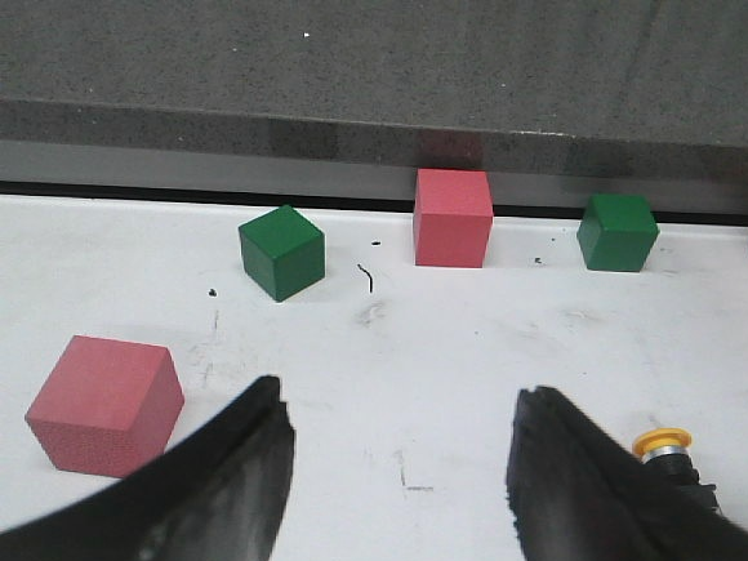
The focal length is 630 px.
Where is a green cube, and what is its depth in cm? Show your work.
Position in the image: (281, 245)
Endpoints: (265, 215), (302, 288)
Span in pixels = sqrt((302 - 265)**2 + (288 - 215)**2) = 82 px
Actual span ~ 6.5 cm
Distance = focal length * actual span / span in pixels = 630 * 6.5 / 82 = 49.9 cm
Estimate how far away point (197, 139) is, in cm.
53.6
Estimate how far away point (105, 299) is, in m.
0.490
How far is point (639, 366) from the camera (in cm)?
48.9
